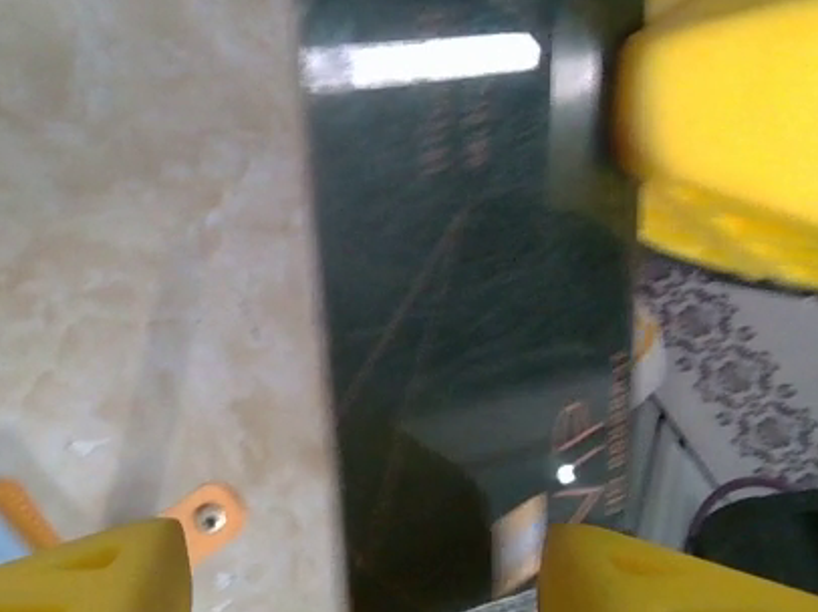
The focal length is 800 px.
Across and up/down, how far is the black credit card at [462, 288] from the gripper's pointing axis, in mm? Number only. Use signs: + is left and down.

(-11, -29)

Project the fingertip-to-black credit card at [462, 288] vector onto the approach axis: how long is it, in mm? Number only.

14

